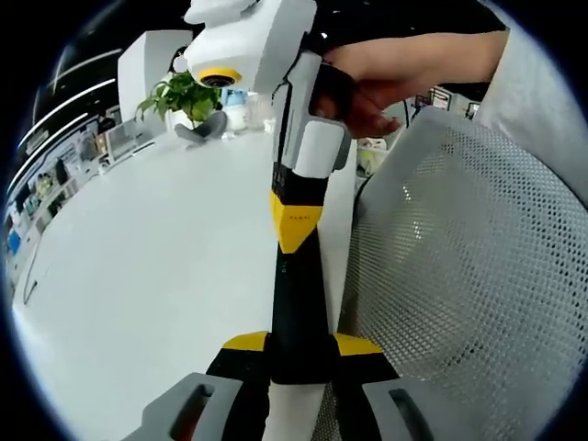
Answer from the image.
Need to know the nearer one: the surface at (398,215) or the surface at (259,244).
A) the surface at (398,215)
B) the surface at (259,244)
A) the surface at (398,215)
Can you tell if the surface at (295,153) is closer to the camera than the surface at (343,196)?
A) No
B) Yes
B) Yes
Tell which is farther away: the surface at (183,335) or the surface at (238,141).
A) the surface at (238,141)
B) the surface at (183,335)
A) the surface at (238,141)
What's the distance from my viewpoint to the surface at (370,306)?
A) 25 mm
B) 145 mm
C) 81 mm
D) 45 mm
B) 145 mm
